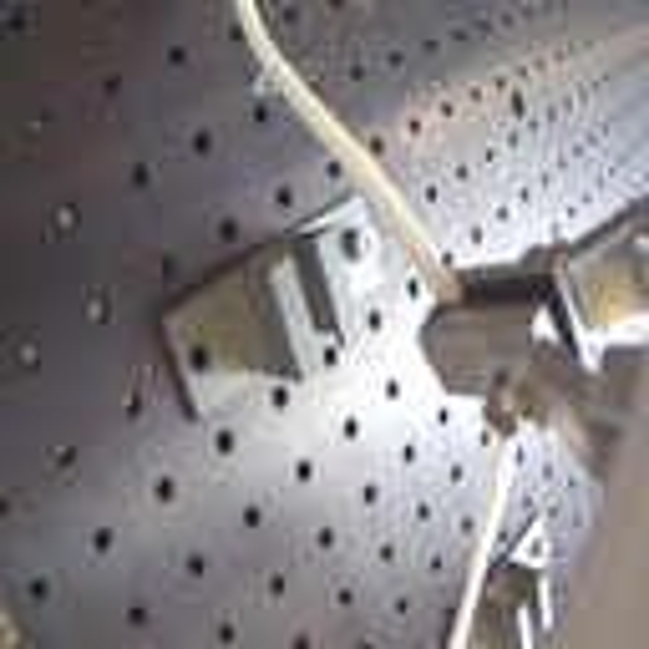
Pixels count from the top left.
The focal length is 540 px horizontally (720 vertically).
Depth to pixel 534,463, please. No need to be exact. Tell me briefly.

Pixel 534,463 is at a depth of 0.30 m.

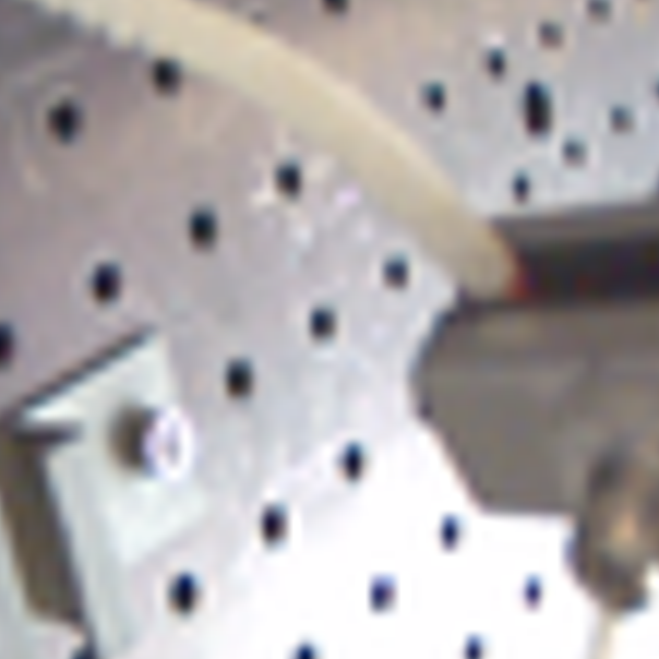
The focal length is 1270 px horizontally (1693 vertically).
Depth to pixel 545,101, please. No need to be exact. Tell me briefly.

Pixel 545,101 is at a depth of 0.34 m.

